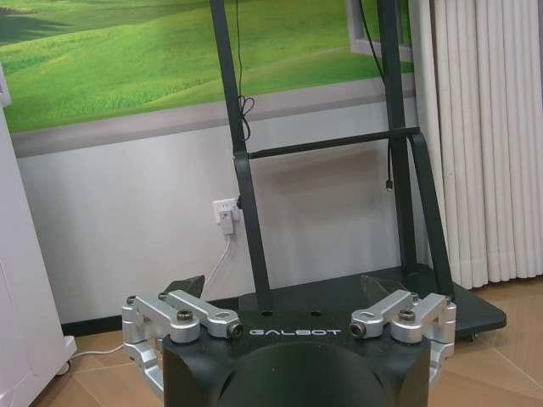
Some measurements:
<question>Depth estimate for pixel (77, 115), please.</question>
<answer>1140 mm</answer>
<question>Find the depth of pixel (338, 194).</question>
<answer>1230 mm</answer>
<question>Camera distance of pixel (435, 121)?</question>
<answer>1066 mm</answer>
<question>Does pixel (99, 238) lie beyond 1600 mm of the camera?</question>
<answer>nope</answer>
<question>Check whether the distance from the camera to pixel (501, 269) is below 3000 mm.</question>
<answer>yep</answer>
